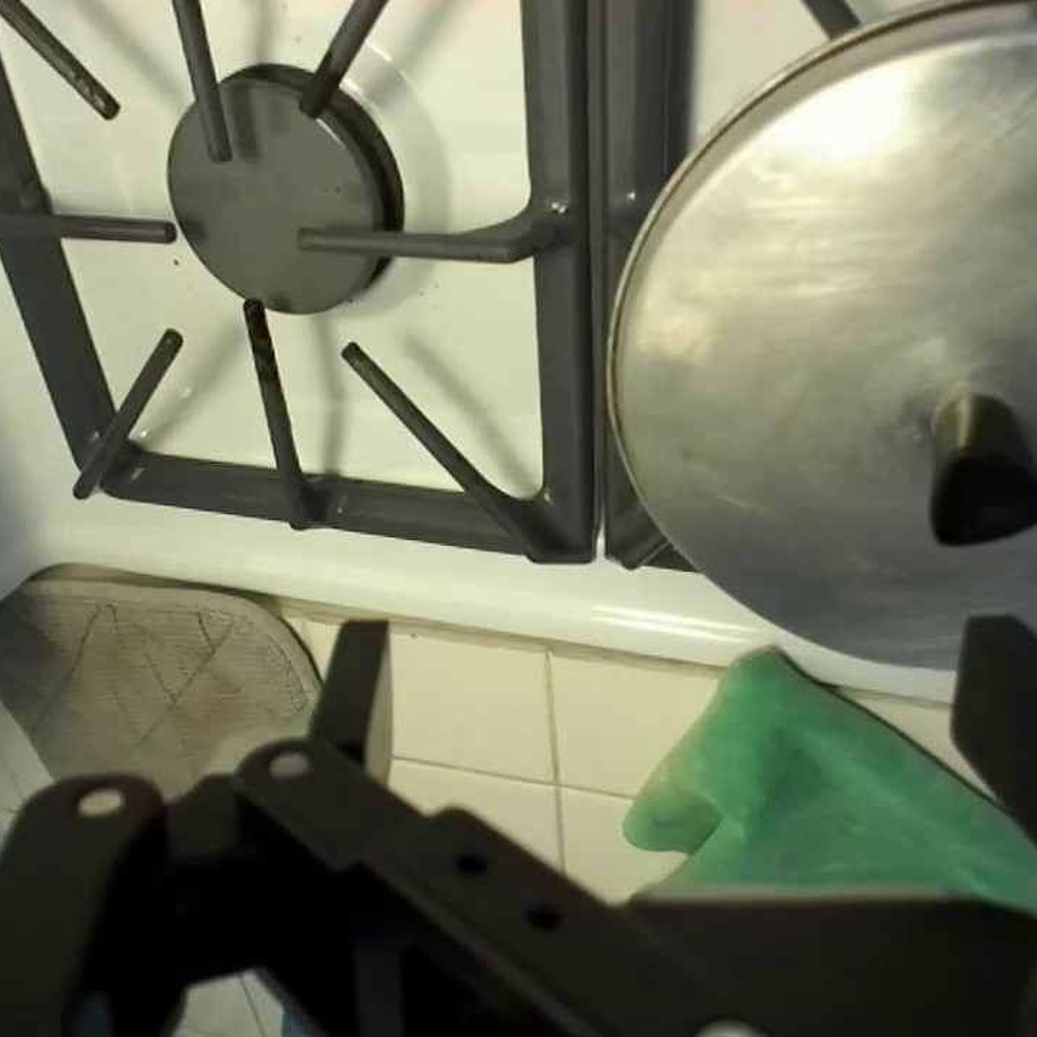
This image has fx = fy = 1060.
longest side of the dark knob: 2.9 cm
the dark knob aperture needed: 2.0 cm
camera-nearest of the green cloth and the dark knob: the dark knob
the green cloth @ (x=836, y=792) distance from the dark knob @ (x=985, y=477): 24.2 cm
